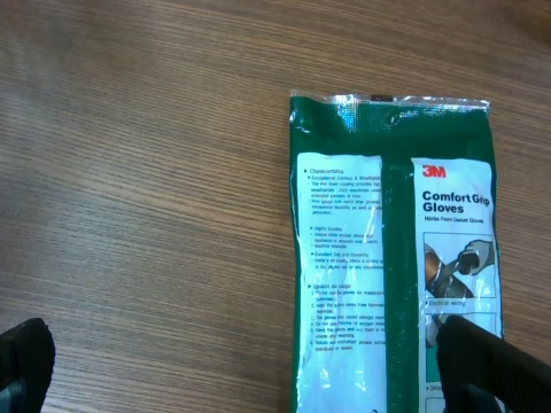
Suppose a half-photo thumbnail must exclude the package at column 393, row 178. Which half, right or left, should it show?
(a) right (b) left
(b) left

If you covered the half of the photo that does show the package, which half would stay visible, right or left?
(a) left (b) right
(a) left

